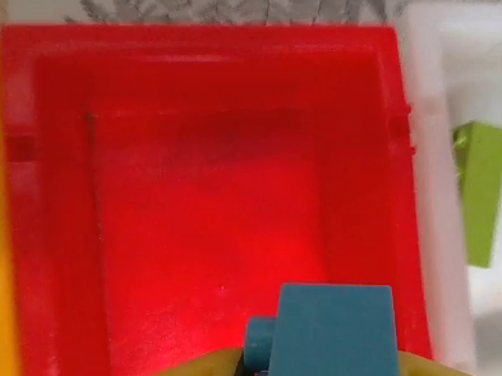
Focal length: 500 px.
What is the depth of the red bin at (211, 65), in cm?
14.7
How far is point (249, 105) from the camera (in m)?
0.214
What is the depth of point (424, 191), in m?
0.166
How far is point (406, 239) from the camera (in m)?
0.161
